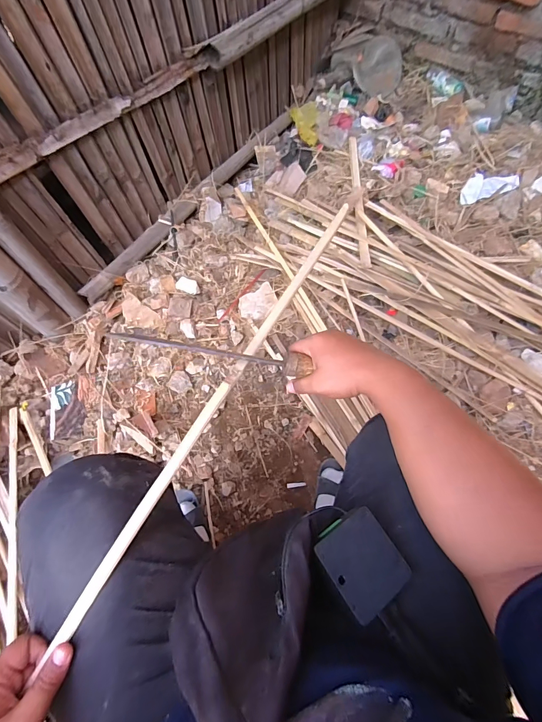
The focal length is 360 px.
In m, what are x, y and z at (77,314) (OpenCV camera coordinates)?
(-0.490, -0.117, 0.905)

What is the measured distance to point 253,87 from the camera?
1.104 m

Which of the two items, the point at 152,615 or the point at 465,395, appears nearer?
the point at 152,615

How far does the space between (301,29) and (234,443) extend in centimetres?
131.7

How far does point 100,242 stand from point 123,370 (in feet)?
1.109

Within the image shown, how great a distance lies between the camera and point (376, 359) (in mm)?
389

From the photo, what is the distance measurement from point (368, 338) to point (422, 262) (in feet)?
0.788

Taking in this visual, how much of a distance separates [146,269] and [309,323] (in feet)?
1.497

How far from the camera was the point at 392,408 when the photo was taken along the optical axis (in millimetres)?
372

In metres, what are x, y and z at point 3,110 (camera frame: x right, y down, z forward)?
(-0.484, -0.454, 0.647)

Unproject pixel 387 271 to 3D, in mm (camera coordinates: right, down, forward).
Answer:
(315, -243, 970)

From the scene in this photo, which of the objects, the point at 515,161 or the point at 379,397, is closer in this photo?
the point at 379,397

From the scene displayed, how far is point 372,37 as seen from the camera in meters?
1.257

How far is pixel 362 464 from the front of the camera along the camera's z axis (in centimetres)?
44.9

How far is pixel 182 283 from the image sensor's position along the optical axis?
0.949 m

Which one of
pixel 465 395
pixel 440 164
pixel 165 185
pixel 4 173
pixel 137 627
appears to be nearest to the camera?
pixel 137 627

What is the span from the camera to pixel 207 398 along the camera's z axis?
883 millimetres

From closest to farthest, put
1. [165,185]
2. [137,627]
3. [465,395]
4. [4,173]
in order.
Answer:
[137,627]
[4,173]
[465,395]
[165,185]

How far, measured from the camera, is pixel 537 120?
1218mm

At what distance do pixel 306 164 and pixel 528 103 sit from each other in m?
0.788

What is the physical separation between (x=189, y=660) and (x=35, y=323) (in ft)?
2.651

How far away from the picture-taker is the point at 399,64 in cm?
125.4

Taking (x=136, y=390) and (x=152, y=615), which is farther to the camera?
(x=136, y=390)
